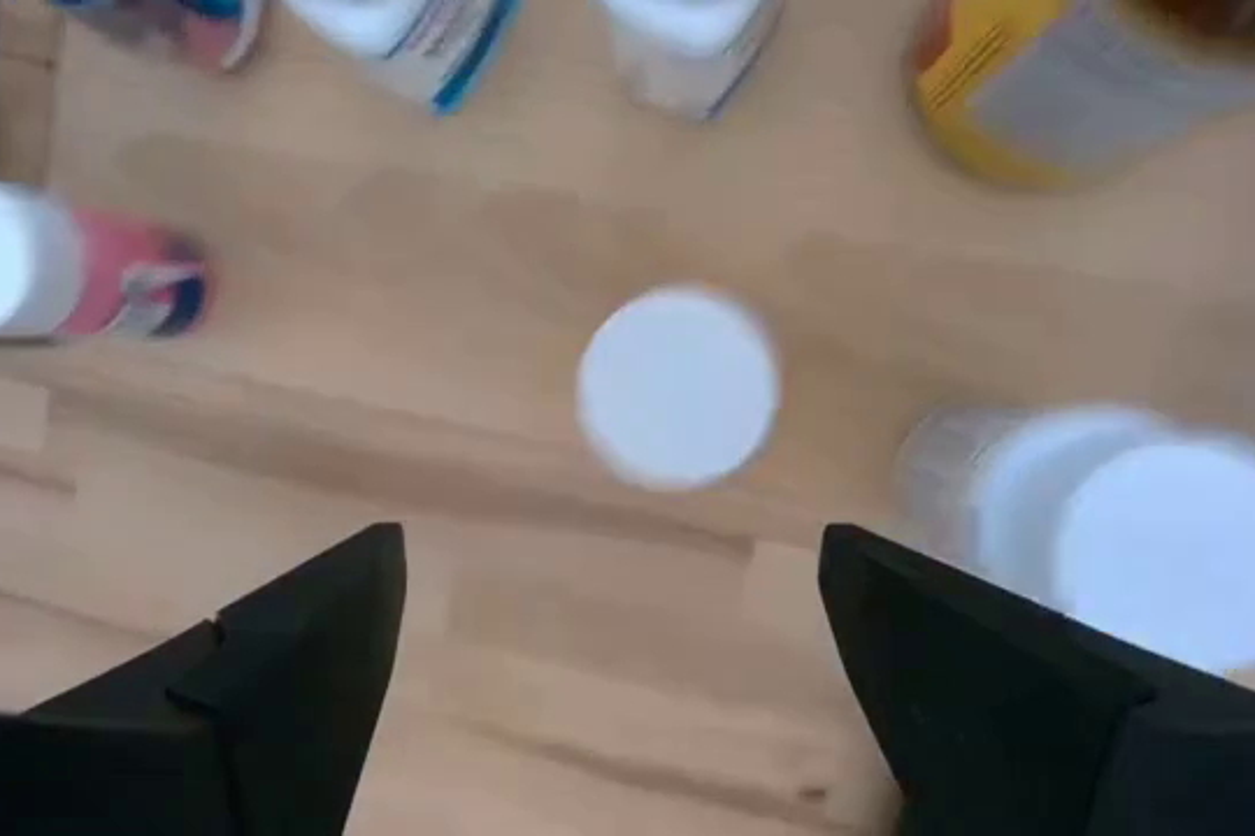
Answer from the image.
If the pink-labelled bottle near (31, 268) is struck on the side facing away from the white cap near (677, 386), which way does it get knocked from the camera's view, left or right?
right
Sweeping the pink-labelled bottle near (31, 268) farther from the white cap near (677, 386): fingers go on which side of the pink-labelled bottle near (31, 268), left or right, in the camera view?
right
